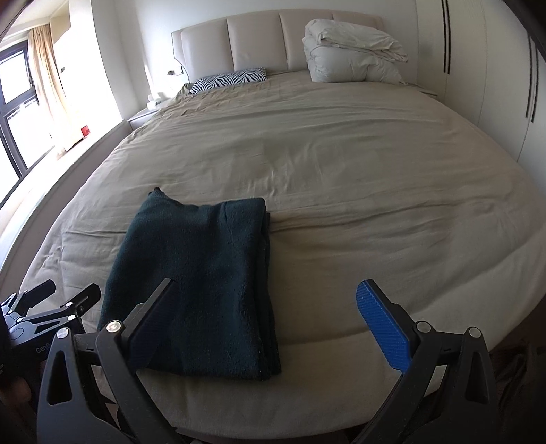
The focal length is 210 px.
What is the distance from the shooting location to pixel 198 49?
133.5 cm

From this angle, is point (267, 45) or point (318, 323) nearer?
point (318, 323)

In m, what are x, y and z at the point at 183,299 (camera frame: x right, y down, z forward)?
(-0.103, 0.089, 0.222)

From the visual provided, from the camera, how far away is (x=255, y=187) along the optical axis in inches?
16.35

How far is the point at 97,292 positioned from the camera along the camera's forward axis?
0.499 feet

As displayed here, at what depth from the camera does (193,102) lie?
108.4 cm

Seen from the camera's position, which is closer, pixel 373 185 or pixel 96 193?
pixel 373 185

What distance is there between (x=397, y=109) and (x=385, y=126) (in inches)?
10.16

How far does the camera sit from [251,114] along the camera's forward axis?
74.5 centimetres

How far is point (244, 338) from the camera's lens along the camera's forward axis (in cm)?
17.7

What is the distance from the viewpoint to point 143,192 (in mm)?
451

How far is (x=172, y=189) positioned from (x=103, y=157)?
5.243 feet

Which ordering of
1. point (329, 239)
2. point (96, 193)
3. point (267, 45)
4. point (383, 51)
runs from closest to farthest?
1. point (329, 239)
2. point (96, 193)
3. point (383, 51)
4. point (267, 45)

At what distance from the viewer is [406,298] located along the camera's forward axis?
0.730ft

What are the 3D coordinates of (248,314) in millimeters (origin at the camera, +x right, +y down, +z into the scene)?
(-23, 89, 192)

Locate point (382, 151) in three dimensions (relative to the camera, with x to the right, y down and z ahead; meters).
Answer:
(0.271, -0.173, 0.463)

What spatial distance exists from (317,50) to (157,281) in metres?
1.43

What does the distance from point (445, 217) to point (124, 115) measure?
254.7 centimetres

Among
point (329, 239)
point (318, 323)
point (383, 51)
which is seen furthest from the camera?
point (383, 51)

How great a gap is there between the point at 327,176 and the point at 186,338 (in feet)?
1.21

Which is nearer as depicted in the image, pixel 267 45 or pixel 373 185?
pixel 373 185

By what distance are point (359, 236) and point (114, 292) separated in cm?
35.1

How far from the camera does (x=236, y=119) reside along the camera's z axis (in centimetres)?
72.4
